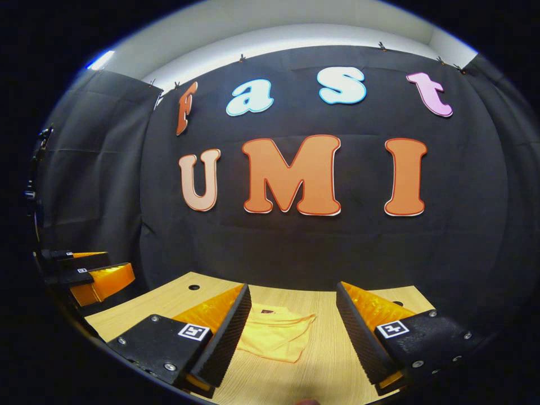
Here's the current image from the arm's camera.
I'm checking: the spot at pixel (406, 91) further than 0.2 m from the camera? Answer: yes
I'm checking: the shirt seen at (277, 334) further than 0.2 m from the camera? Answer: yes
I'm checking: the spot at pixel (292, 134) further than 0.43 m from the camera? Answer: yes
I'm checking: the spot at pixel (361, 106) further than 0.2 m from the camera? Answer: yes
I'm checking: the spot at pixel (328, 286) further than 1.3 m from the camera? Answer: no
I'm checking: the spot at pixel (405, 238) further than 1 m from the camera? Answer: no
